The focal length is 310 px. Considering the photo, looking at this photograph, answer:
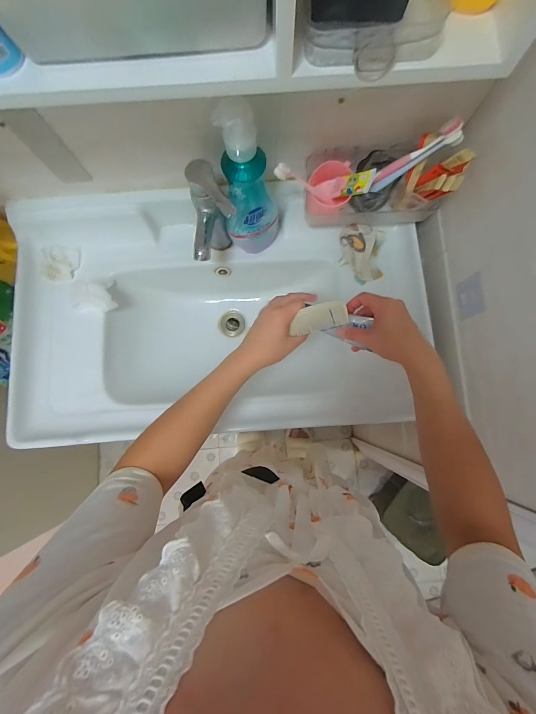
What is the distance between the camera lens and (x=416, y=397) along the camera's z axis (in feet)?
1.316

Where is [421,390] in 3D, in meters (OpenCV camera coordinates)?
(0.193, 0.042, 0.388)

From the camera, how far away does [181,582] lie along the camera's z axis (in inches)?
8.58

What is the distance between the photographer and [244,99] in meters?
0.377

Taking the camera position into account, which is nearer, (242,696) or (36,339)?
(242,696)

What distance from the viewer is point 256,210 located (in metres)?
0.546

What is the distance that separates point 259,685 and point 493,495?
11.91 inches

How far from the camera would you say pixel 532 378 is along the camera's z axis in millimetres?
408

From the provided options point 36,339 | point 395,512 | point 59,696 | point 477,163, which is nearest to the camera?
point 59,696

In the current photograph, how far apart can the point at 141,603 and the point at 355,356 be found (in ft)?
1.587

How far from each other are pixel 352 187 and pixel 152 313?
0.491 metres

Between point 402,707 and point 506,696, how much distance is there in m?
0.086

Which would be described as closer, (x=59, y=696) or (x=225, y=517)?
(x=59, y=696)

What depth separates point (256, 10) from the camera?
286 millimetres

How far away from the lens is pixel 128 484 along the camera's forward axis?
350 mm

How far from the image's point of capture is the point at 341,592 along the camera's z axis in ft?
0.790

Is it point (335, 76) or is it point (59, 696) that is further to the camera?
point (335, 76)

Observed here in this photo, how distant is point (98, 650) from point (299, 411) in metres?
0.461

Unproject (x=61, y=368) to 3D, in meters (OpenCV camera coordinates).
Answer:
(-0.409, 0.024, 0.626)

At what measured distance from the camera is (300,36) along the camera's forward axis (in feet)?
0.999

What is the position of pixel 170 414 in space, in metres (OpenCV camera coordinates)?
(-0.131, 0.078, 0.423)

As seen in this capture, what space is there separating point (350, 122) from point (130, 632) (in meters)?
0.674

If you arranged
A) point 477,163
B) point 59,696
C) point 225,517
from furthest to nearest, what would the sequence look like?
1. point 477,163
2. point 225,517
3. point 59,696
